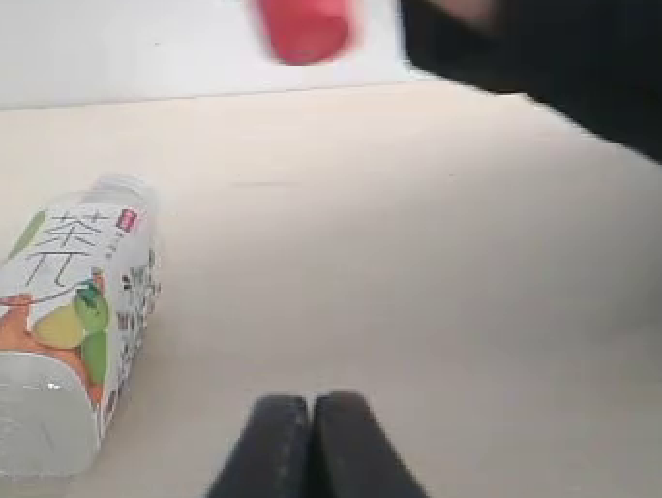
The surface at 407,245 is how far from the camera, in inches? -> The depth is 19.8 inches.
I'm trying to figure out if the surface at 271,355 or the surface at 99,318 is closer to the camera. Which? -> It looks like the surface at 99,318 is nearer.
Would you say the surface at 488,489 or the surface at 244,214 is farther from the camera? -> The surface at 244,214 is the more distant one.
